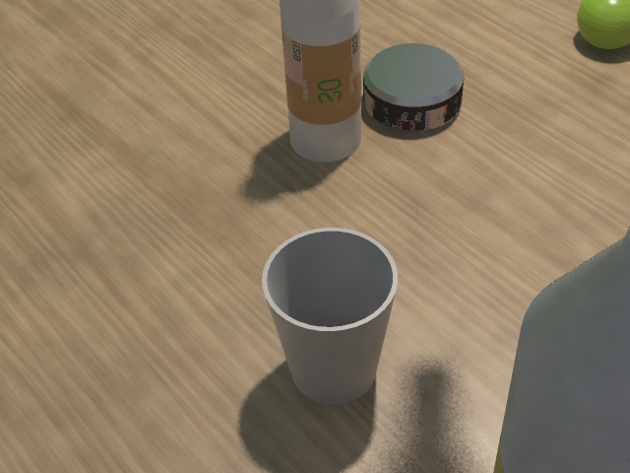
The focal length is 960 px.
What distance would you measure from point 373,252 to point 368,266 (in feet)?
0.04

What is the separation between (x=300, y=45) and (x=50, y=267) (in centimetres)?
25.0

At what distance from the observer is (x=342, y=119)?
2.500 ft

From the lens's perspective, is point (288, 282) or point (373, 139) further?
point (373, 139)

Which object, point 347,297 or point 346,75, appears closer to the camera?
point 347,297

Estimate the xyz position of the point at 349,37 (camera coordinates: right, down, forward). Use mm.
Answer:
(26, -147, 712)

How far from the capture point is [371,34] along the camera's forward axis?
90.9 cm

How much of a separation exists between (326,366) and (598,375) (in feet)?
0.88

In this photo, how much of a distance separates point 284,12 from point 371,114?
0.15m

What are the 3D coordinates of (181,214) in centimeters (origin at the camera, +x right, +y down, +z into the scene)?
(-10.5, -1.7, 75.6)

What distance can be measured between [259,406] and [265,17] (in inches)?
17.53

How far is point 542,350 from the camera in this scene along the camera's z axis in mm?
357

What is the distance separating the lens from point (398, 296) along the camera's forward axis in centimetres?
69.1

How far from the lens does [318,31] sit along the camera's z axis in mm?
697

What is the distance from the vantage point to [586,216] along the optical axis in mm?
737

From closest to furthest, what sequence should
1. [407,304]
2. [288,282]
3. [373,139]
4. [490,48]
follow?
[288,282] → [407,304] → [373,139] → [490,48]

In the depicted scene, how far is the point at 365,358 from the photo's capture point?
593 millimetres

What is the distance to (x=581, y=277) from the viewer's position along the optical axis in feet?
1.15

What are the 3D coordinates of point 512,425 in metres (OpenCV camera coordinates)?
(0.081, 0.078, 0.396)

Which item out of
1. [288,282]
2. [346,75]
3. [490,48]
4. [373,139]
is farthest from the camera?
[490,48]

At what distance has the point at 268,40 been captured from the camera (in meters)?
0.91

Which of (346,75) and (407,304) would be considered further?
(346,75)

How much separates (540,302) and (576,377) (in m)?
0.04
